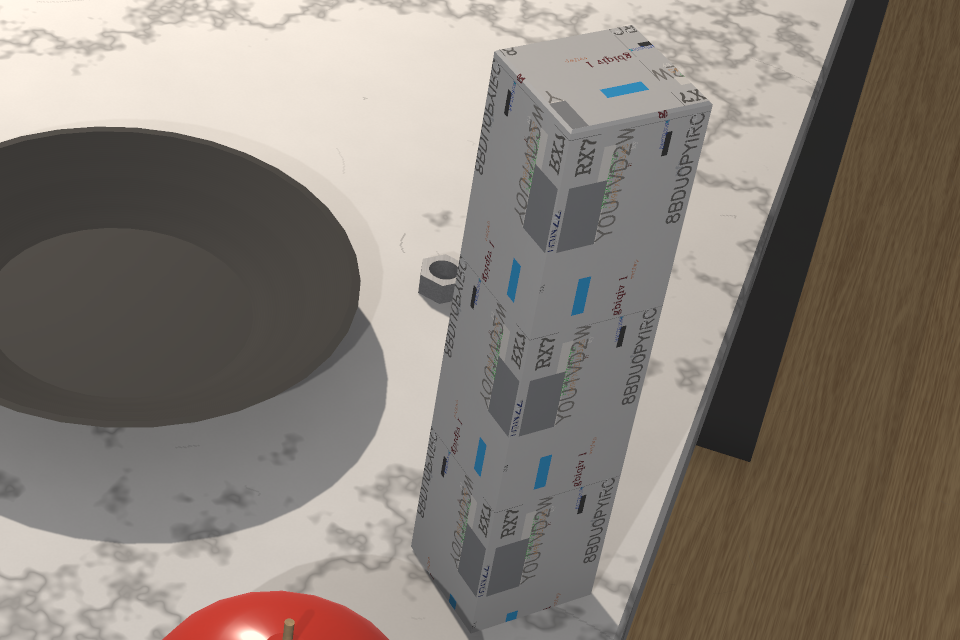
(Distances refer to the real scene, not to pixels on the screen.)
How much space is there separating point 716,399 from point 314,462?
39.47 inches

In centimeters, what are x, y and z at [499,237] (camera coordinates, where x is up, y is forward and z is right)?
(2.2, 57.6, 0.5)

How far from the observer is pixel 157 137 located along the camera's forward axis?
0.78 m

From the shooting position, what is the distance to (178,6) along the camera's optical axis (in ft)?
2.93

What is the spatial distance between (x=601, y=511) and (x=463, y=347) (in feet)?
0.23

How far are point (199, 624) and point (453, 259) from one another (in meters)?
0.26

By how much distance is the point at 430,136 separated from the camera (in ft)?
2.77

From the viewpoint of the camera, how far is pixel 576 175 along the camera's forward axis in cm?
54.2

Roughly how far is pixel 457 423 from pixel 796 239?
971mm

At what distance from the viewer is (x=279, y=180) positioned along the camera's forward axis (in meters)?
0.77

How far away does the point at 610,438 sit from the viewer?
0.62 meters

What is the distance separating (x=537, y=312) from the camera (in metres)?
0.57

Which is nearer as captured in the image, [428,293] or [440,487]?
[440,487]

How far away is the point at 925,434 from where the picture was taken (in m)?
1.75

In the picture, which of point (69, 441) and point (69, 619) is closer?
point (69, 619)

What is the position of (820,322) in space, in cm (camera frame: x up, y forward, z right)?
(-0.2, 184.6, 29.1)
